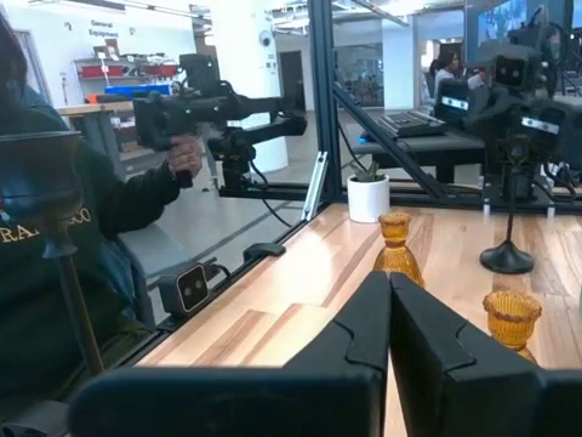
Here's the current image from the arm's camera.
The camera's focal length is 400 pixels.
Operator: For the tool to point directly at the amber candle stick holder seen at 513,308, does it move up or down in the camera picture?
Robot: Down
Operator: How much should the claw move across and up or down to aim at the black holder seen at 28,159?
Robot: 12.3 centimetres to the left; 2.8 centimetres up
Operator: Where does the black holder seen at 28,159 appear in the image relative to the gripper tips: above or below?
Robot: Above
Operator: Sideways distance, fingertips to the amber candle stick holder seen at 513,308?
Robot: 10.2 centimetres to the right
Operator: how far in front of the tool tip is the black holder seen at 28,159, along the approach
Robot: Roughly 4.0 centimetres
